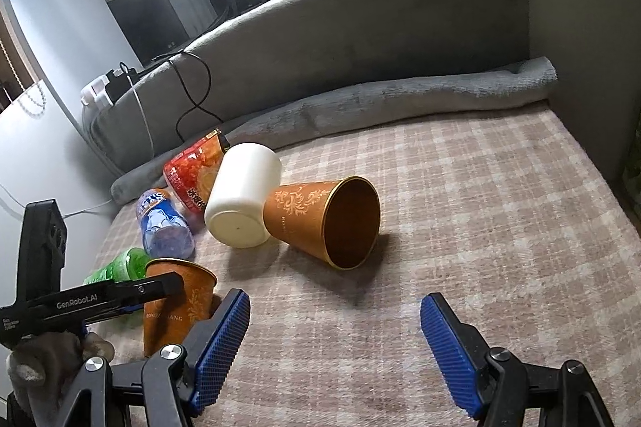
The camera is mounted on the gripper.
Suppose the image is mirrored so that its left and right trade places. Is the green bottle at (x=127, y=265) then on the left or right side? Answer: Right.
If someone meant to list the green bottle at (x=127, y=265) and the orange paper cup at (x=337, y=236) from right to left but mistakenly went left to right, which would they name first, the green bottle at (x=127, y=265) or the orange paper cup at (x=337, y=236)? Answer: The green bottle.
